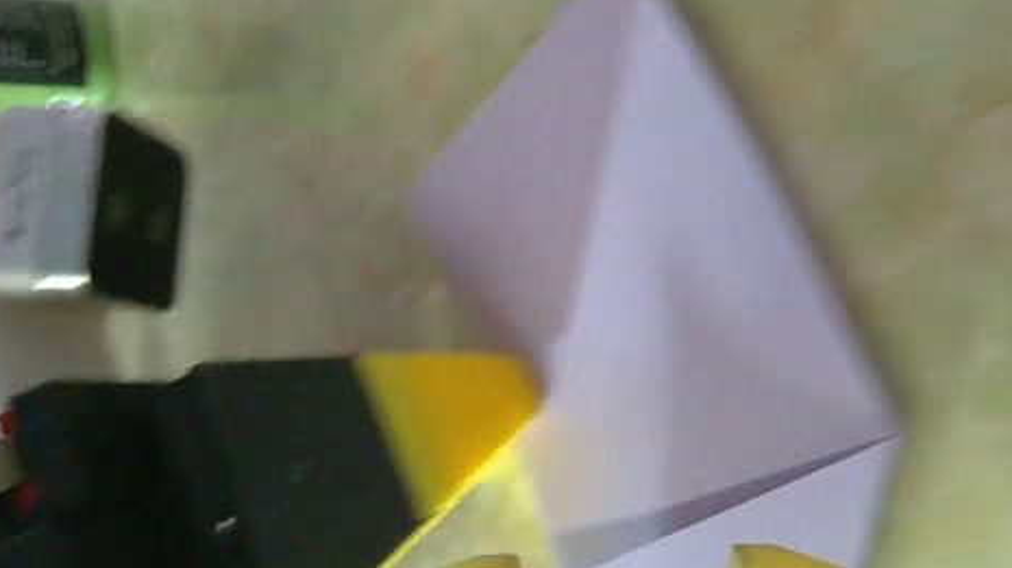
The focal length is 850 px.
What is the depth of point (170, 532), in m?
0.165
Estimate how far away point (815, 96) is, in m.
0.148
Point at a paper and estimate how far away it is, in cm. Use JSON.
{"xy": [606, 214], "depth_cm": 18.3}
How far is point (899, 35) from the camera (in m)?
0.137
